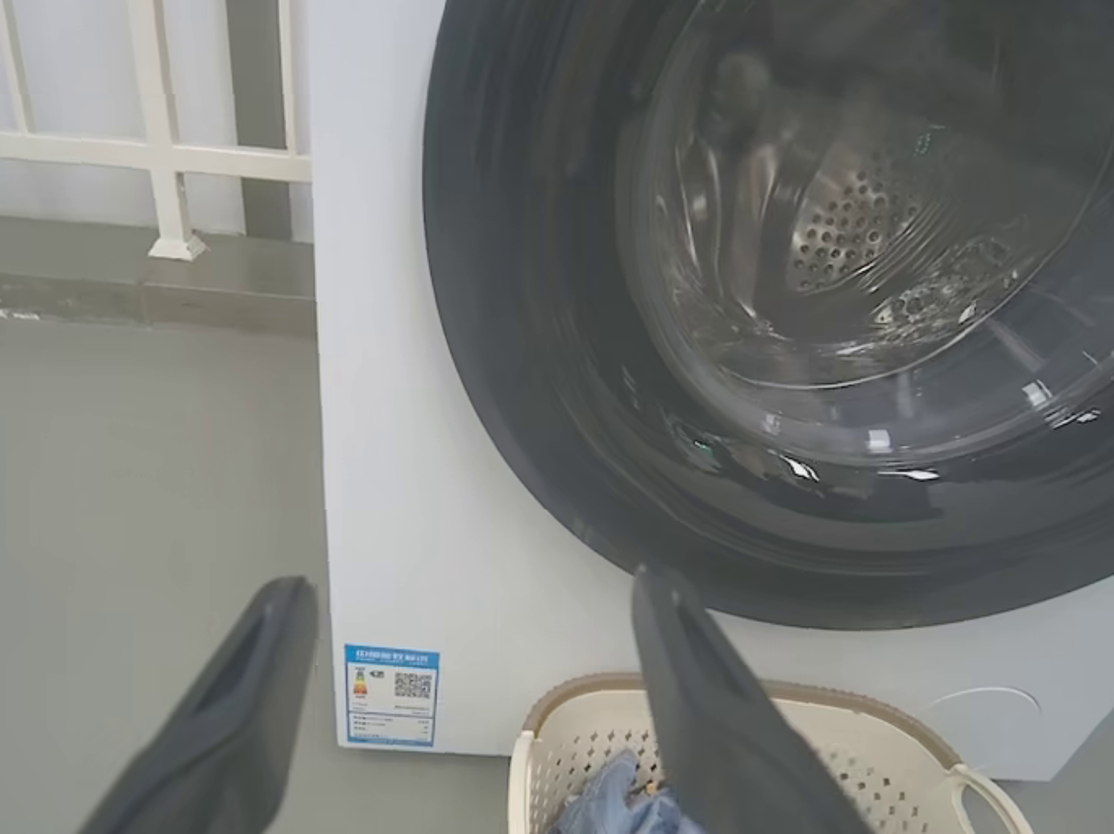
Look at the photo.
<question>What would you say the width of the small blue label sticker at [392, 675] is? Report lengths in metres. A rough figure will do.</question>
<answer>Looks like 0.06 m.</answer>
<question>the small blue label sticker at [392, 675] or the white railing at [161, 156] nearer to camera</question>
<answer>It's the small blue label sticker.</answer>
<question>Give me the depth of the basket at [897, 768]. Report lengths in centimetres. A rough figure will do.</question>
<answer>It's 53 cm away.</answer>
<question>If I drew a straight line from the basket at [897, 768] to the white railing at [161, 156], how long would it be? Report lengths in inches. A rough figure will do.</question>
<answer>roughly 44 in</answer>
